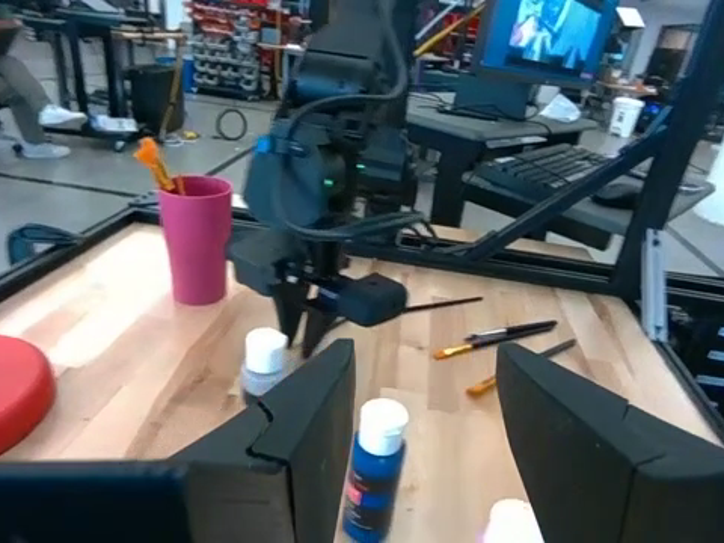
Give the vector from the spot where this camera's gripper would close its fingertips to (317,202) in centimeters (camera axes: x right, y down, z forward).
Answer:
(-4.6, -6.9, 24.4)

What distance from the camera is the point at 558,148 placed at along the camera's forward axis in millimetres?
1116

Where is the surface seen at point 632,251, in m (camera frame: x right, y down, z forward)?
(0.375, -0.028, 0.657)

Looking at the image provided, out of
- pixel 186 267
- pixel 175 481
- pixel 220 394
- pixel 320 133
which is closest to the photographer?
pixel 175 481

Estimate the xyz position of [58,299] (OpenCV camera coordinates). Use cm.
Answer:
(-32.6, 3.0, 53.4)

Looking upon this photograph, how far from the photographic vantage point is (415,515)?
0.338 meters

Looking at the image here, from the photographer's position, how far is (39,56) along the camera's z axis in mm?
3814

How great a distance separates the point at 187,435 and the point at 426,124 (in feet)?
2.631

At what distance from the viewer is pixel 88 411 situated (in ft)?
1.302

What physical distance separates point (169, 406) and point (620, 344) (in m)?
0.495

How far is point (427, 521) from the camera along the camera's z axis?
1.097 ft

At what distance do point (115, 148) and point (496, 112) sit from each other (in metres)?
3.587

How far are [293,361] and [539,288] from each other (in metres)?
0.378

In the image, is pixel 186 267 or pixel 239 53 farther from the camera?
pixel 239 53

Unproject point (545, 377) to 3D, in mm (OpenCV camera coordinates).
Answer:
(32, 18, 83)

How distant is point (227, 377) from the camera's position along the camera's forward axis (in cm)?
44.8

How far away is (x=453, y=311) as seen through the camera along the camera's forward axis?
1.961 ft

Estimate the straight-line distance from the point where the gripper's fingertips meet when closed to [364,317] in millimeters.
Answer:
301

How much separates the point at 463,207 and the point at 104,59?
147.92 inches

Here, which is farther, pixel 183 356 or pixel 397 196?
pixel 397 196

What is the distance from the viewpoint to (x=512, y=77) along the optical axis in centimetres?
100.2

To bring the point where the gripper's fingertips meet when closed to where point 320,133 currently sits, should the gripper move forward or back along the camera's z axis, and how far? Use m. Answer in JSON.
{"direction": "forward", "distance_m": 0.271}

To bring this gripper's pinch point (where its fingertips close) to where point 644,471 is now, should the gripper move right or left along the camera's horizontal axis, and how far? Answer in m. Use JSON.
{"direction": "right", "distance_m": 0.018}

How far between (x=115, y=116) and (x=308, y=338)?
13.604 ft

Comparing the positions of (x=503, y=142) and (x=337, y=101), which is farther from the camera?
(x=503, y=142)

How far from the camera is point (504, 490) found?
0.362 m

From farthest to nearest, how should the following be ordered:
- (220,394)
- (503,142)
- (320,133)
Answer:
(503,142)
(220,394)
(320,133)
